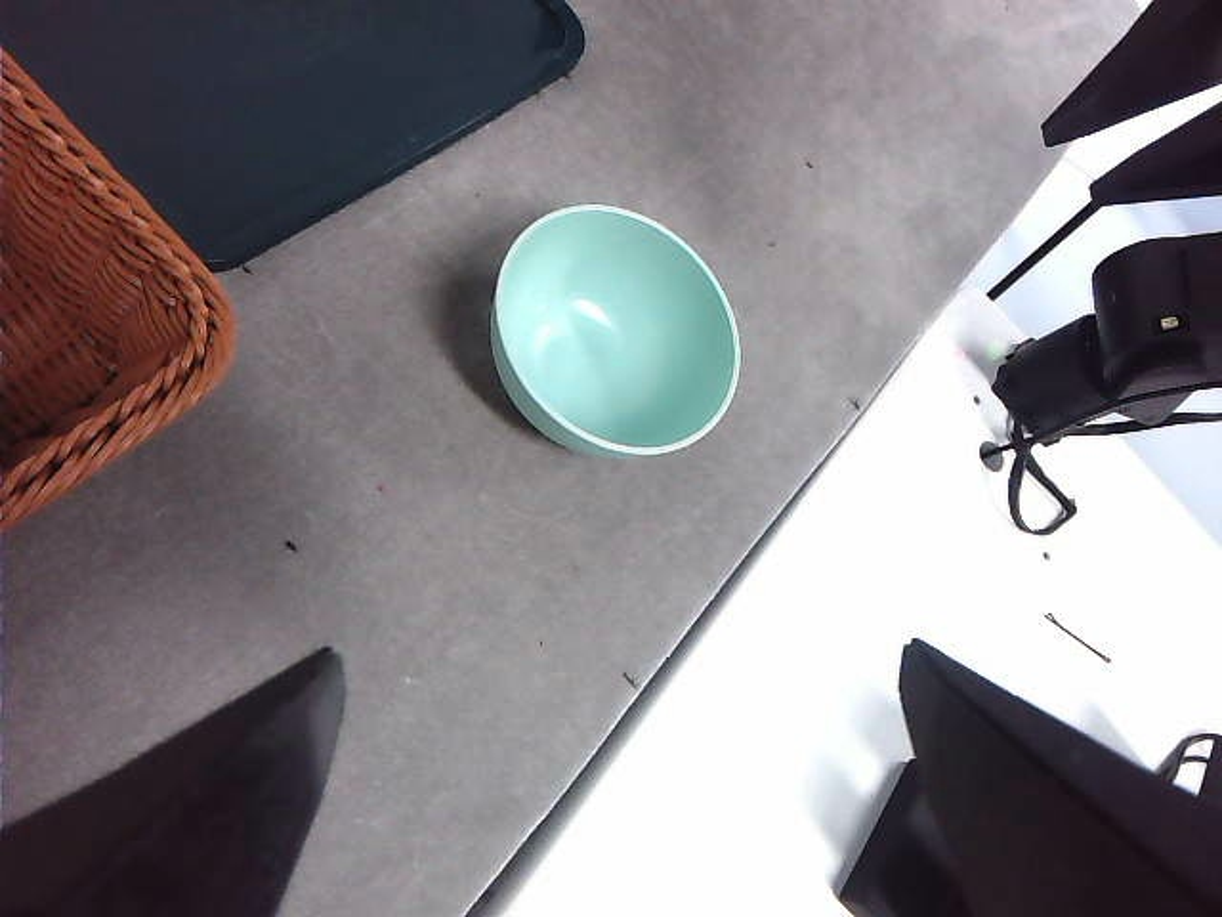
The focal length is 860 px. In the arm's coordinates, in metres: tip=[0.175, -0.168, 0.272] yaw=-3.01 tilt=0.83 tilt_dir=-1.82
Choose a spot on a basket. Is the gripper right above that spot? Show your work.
Basket: pixel (117, 323)
Spot straight below the gripper: (387, 769)
Offset right in the image ≈ -0.118 m
Offset up in the image ≈ 0.152 m
Image right, in the arm's axes = (cos(yaw), sin(yaw)) = (cos(-3.01), sin(-3.01)) = (-0.991, -0.131)
Image up, in the arm's axes = (-sin(yaw), cos(yaw)) = (0.131, -0.991)
Move = offset right × image right + offset up × image up = -0.118 × (-0.991, -0.131) + 0.152 × (0.131, -0.991) = (0.137, -0.135) m
Goal = tip + move = (0.175, -0.168) + (0.137, -0.135) = (0.312, -0.303) m
Length of the move = √(0.137² + (-0.135)²) = 0.192 m
Lined up (within 0.02 m)? 0.192 ≥ 0.02, so no
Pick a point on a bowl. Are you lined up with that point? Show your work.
Bowl: pixel (617, 354)
Spot straight below the gripper: (387, 769)
Offset right in the image ≈ 0.093 m
Offset up in the image ≈ 0.202 m
Image right, in the arm's axes = (cos(yaw), sin(yaw)) = (cos(-3.01), sin(-3.01)) = (-0.991, -0.131)
Image up, in the arm's axes = (-sin(yaw), cos(yaw)) = (0.131, -0.991)
Move = offset right × image right + offset up × image up = 0.093 × (-0.991, -0.131) + 0.202 × (0.131, -0.991) = (-0.066, -0.212) m
Goal = tip + move = (0.175, -0.168) + (-0.066, -0.212) = (0.109, -0.380) m
Length of the move = √((-0.066)² + (-0.212)²) = 0.222 m
Lined up (within 0.02 m)? 0.222 ≥ 0.02, so no
